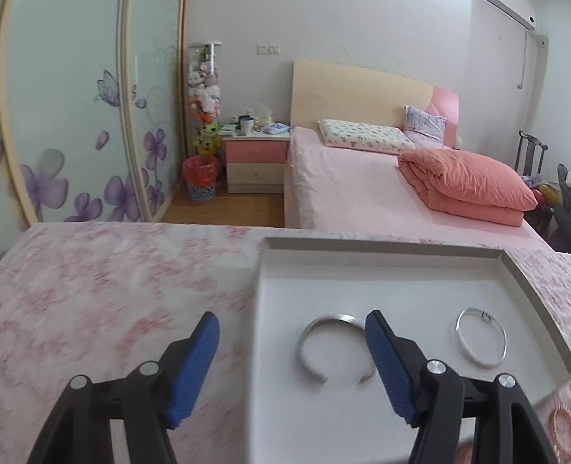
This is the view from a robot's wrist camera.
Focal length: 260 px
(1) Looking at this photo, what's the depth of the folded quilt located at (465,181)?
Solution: 948 millimetres.
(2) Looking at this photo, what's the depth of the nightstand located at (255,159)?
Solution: 1831 millimetres.
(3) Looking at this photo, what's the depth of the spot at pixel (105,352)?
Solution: 170 millimetres.
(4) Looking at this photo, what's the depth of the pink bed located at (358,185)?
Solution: 1205 millimetres.
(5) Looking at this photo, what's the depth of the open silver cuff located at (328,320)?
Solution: 211 millimetres.
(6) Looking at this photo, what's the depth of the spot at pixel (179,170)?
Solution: 2000 millimetres.
